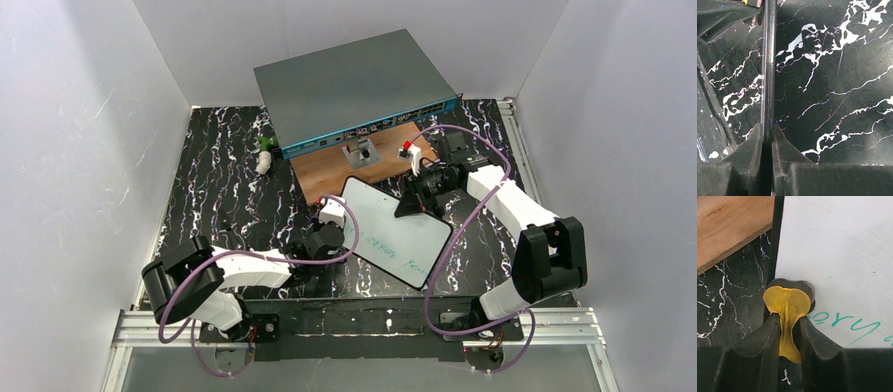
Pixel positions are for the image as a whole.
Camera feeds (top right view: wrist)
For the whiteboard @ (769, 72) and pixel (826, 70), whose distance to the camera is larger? pixel (826, 70)
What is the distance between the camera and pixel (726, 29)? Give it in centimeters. 24.0 cm
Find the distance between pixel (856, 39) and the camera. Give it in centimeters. 24.8 cm
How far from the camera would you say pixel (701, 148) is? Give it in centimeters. 38.3 cm
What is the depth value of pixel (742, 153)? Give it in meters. 0.085 m
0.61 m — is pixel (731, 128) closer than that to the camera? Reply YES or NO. YES
